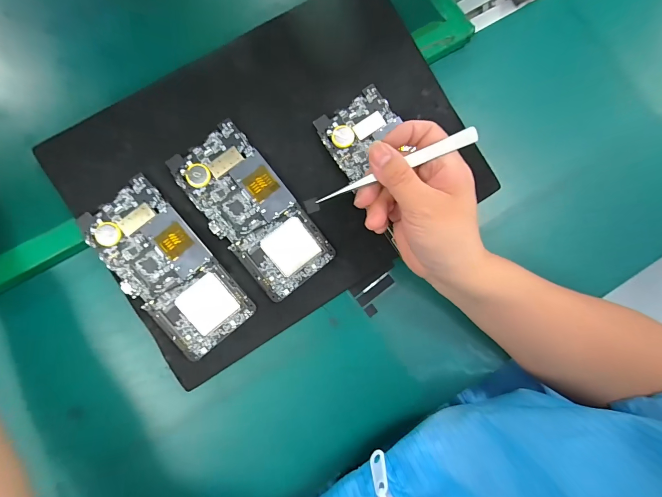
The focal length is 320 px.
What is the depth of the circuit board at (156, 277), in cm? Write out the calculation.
Edge pixels: (108, 202), (222, 340)
Physical size across the view ≈ 15.6 cm
Size in pixels = √((222 − 108)² + (340 − 202)²) = 179 px
Depth = focal length × physical size / size in pixels = 320 × 15.6 / 179 = 27.9 cm
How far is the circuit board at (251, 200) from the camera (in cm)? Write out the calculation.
Edge pixels: (197, 146), (305, 282)
Physical size across the view ≈ 15.6 cm
Size in pixels = √((305 − 197)² + (282 − 146)²) = 174 px
Depth = focal length × physical size / size in pixels = 320 × 15.6 / 174 = 28.7 cm
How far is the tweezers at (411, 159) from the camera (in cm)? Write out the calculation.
Edge pixels: (315, 201), (477, 135)
Physical size across the view ≈ 12.9 cm
Size in pixels = √((477 − 315)² + (201 − 135)²) = 175 px
Depth = focal length × physical size / size in pixels = 320 × 12.9 / 175 = 23.6 cm
